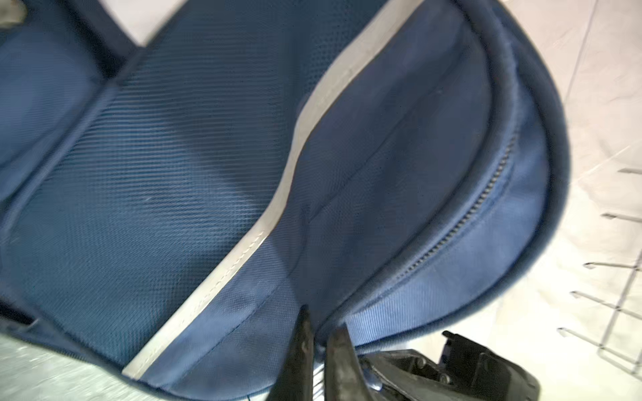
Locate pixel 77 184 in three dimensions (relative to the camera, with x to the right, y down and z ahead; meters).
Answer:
(-0.107, -0.004, 0.098)

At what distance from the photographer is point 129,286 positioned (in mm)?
112

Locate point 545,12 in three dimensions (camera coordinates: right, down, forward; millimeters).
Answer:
(477, -360, 472)

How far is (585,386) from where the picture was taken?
47.0 centimetres

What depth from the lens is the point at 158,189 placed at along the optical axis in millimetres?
103

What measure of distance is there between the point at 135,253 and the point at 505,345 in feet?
2.642

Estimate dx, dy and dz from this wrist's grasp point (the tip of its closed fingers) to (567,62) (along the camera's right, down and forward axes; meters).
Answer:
(0.505, -0.302, 0.361)

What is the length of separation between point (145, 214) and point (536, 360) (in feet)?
2.661

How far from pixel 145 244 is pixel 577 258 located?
2.371 feet

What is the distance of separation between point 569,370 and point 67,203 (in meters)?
0.839

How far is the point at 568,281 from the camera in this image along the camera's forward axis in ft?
1.568

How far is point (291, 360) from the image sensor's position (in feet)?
0.225

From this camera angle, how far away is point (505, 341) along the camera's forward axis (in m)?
0.572

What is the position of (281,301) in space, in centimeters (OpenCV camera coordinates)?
(-2.3, 5.9, 13.1)

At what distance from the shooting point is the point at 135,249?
0.108 meters

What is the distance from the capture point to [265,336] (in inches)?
5.18

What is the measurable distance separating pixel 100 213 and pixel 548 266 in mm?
743

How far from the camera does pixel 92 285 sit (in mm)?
108
